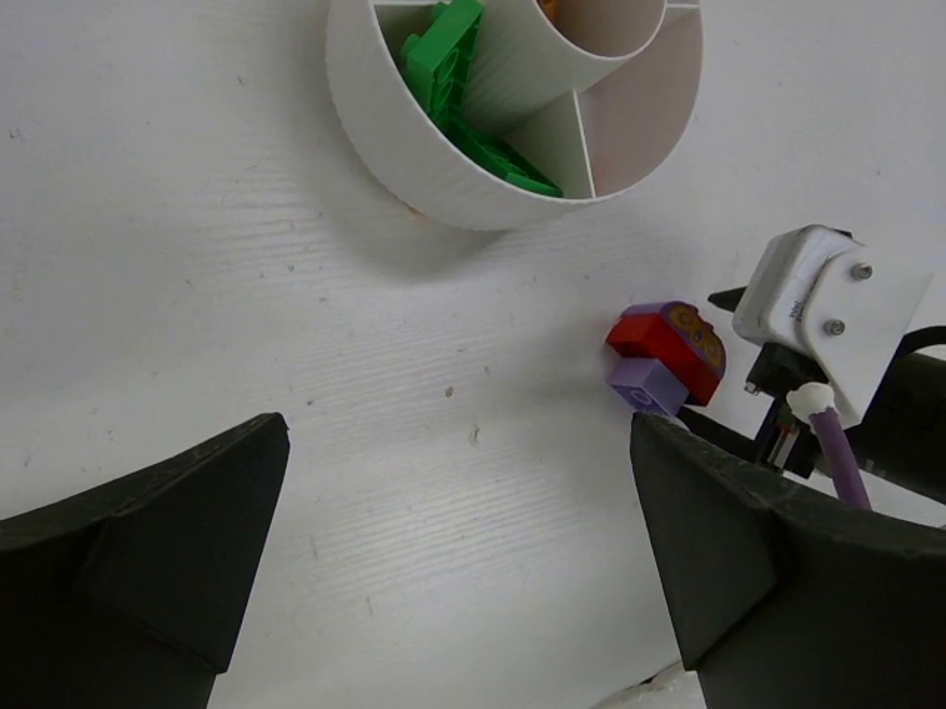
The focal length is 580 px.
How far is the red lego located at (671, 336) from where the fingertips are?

About 8.0 inches

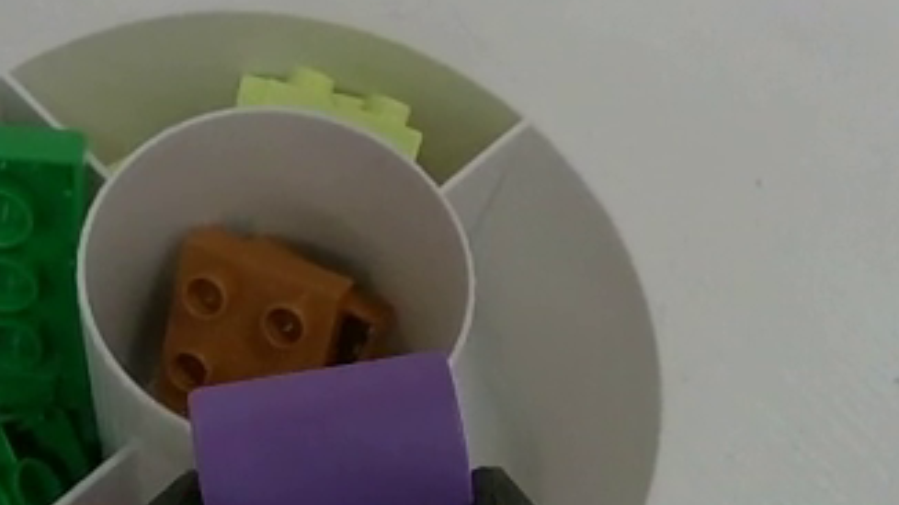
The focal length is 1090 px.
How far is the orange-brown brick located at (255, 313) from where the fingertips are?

About 2.5 inches

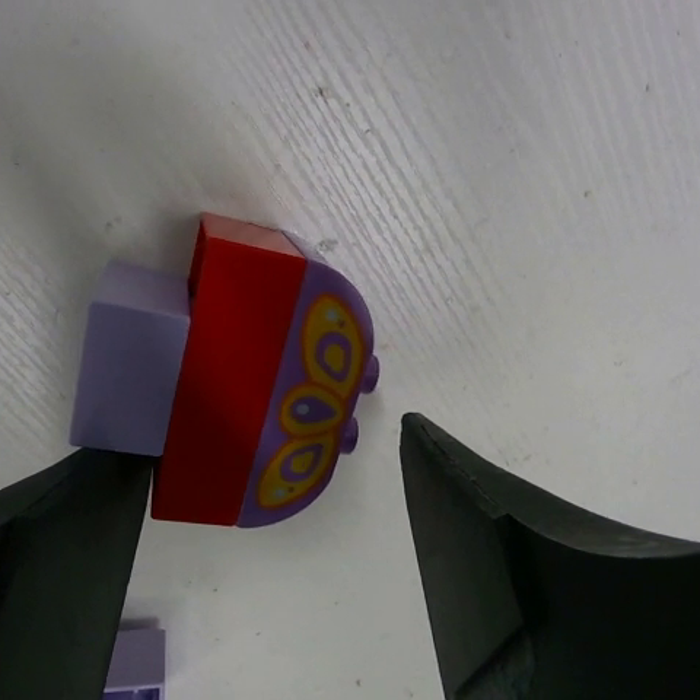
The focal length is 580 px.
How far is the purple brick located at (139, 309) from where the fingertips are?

About 2.3 inches

